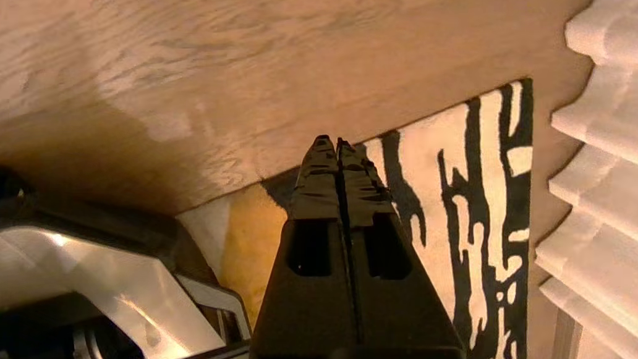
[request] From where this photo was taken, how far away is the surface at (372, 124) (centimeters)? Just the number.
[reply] 75
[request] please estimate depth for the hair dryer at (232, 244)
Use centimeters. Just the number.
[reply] can't see any hair dryer
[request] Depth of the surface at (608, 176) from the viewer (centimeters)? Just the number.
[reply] 89
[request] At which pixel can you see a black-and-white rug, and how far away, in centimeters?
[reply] (469, 197), 88 cm
